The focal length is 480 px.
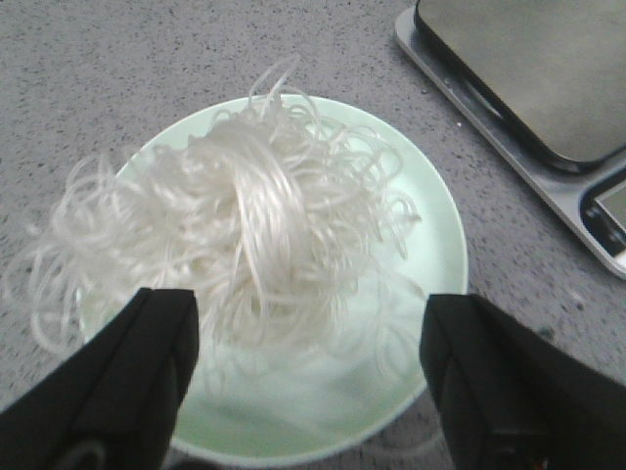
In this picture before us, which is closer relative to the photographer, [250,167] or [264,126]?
[250,167]

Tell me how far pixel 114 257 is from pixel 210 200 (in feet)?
0.19

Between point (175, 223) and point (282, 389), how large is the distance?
8.5 cm

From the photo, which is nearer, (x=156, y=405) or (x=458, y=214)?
(x=156, y=405)

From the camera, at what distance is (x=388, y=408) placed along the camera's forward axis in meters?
0.19

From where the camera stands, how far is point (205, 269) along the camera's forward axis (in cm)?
17.9

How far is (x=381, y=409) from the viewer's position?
195 mm

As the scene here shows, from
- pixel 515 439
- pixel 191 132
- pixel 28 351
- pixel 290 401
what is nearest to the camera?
pixel 515 439

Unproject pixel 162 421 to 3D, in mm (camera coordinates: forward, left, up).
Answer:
(84, 26, -36)

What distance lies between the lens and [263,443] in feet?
0.63

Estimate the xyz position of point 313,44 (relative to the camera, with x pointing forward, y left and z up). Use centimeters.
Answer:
(32.1, 0.0, 11.3)

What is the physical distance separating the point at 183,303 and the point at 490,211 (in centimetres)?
19.7

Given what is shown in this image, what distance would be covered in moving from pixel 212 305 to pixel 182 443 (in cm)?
5.7

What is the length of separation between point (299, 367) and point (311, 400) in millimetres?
15

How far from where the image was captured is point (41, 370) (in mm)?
223

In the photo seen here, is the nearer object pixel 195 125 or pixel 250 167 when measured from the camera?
pixel 250 167

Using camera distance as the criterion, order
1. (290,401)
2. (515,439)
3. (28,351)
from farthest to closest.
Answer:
(28,351) → (290,401) → (515,439)

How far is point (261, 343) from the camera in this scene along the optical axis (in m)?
0.18

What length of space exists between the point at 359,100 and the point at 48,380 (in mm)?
249

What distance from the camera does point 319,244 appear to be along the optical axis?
177mm

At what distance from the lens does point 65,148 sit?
11.24 inches

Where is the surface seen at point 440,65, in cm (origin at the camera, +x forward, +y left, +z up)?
(27.7, -7.3, 8.5)

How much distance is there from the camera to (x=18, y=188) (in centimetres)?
27.3
